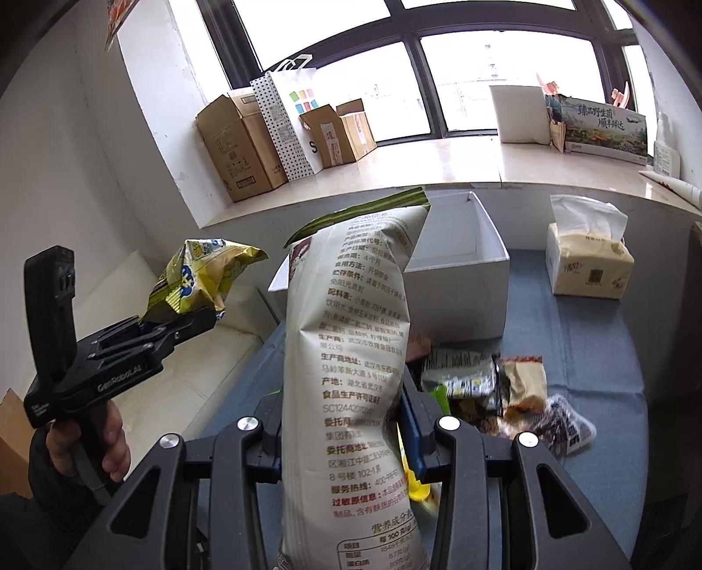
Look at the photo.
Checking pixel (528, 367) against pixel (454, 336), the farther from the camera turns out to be pixel (454, 336).
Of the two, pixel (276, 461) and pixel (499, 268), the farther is pixel (499, 268).
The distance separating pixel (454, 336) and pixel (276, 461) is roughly 11.7 in.
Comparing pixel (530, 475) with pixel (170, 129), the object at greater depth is pixel (170, 129).
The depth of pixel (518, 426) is 7.8 in.
